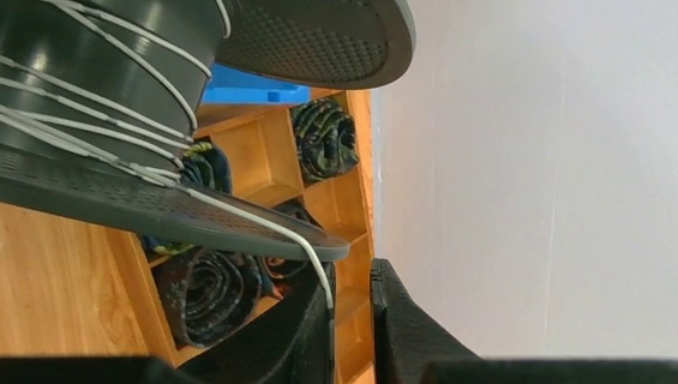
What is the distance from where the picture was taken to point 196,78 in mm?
150

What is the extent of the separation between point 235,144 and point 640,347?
1.464ft

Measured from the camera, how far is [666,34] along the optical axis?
42.7 centimetres

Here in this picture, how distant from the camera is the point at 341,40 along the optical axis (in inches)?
5.68

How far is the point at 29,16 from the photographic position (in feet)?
0.39

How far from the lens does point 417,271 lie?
0.66 meters

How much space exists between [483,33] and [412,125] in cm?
13.8

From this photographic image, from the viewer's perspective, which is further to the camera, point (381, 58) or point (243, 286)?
point (243, 286)

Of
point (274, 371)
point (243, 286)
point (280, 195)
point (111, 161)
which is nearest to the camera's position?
point (274, 371)

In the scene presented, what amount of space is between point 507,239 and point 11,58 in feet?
1.72

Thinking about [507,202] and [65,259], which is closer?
[65,259]

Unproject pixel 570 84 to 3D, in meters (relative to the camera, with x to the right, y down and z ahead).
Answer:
(0.226, -0.105, 0.488)

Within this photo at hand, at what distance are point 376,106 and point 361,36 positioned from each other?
1.705 feet

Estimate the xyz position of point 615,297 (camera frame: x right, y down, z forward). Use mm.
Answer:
(278, 106, 496)

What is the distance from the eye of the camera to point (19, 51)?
119mm

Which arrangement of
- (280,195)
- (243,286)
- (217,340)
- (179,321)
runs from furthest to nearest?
1. (280,195)
2. (243,286)
3. (217,340)
4. (179,321)

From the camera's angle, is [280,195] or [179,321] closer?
[179,321]

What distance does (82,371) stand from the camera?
0.03m

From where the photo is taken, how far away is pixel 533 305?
1.835ft

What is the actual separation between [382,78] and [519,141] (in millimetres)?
414

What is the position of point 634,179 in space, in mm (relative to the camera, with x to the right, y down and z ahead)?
(279, -12, 465)

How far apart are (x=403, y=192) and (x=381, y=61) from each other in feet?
1.67

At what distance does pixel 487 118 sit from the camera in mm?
556
